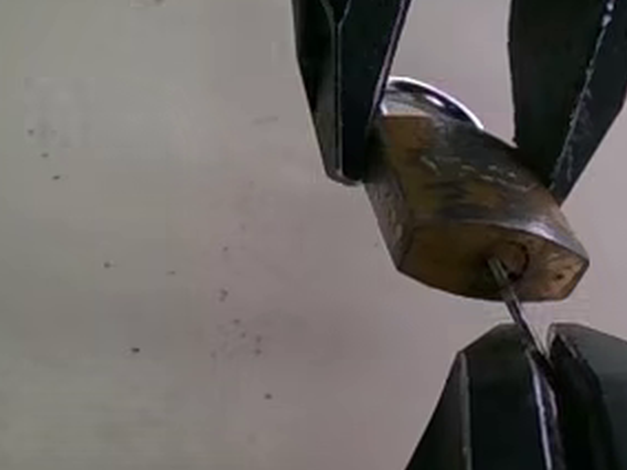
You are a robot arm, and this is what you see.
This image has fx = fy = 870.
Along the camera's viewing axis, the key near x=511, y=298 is 9.7cm out.
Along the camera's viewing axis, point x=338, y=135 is 10.8cm out.
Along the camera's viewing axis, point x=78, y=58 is 19.9cm out.
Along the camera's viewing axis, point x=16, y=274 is 17.1cm out.
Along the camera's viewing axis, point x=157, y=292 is 18.4cm out.
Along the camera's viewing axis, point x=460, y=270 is 9.8cm out.
